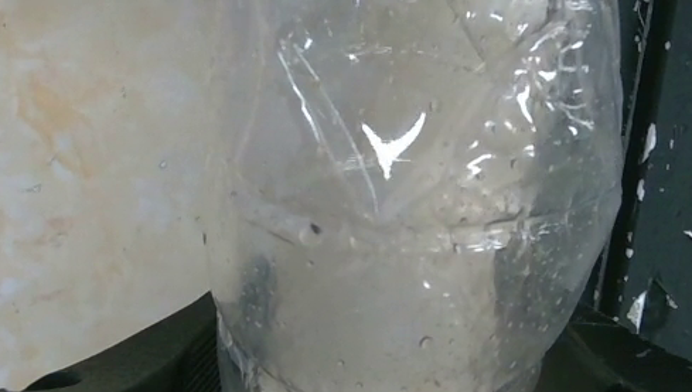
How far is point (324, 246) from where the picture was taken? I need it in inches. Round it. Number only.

3

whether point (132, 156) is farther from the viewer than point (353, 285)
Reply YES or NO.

YES

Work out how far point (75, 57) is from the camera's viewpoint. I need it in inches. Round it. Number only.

9

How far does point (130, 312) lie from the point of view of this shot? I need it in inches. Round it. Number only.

9

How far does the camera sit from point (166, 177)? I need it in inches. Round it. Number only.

9

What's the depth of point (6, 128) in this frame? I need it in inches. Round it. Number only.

9

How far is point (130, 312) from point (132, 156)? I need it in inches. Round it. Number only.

2

